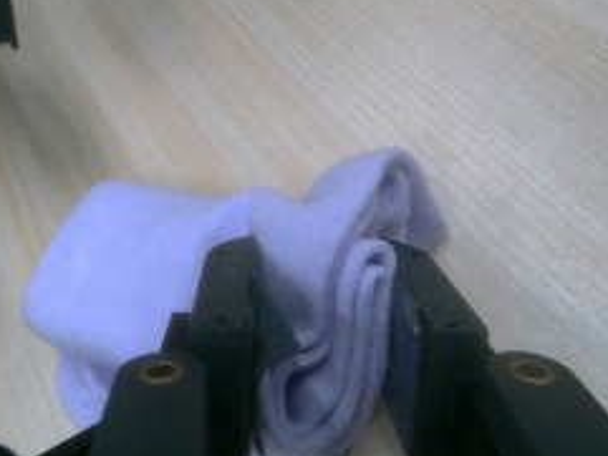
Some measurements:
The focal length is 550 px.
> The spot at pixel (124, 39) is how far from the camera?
~17.6 cm
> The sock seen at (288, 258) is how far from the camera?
~8.7 cm
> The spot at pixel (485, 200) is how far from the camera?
~12.0 cm
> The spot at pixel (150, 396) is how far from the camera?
~5.9 cm
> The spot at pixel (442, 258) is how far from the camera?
~11.8 cm
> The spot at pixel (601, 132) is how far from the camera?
~11.8 cm
